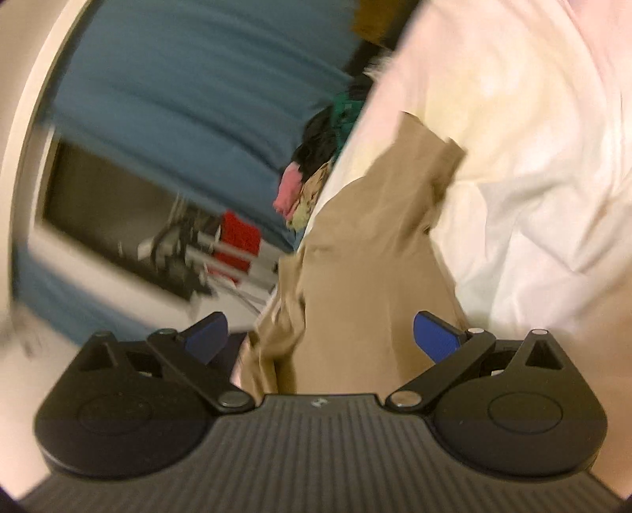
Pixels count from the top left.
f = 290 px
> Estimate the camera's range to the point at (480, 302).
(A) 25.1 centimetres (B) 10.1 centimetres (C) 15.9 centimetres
C
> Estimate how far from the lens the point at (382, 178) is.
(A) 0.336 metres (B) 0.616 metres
A
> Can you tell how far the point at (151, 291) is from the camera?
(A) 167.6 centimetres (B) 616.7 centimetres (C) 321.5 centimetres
A
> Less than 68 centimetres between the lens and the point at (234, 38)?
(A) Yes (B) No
B
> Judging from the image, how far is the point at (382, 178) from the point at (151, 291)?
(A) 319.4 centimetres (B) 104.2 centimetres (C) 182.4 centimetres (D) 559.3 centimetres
C
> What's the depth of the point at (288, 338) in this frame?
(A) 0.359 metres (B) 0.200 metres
A
